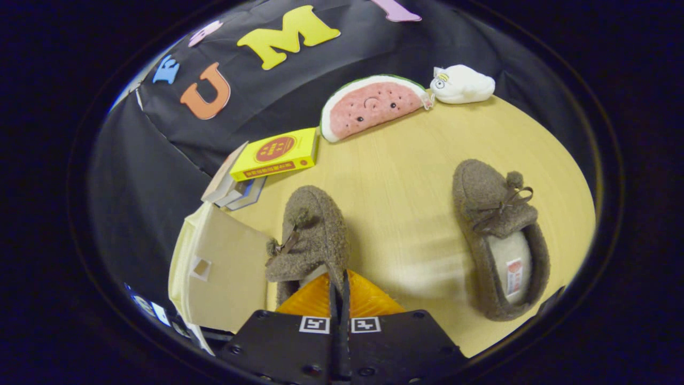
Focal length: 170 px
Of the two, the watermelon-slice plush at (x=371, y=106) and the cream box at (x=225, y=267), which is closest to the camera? The cream box sits closer.
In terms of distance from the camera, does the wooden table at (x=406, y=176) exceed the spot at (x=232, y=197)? No
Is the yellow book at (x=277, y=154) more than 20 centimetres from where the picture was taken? Yes
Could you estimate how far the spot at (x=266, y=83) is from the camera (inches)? I'd say 19.8 inches.
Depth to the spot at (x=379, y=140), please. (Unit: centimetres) I'd say 36.9 centimetres.
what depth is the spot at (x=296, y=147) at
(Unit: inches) Around 17.1 inches.
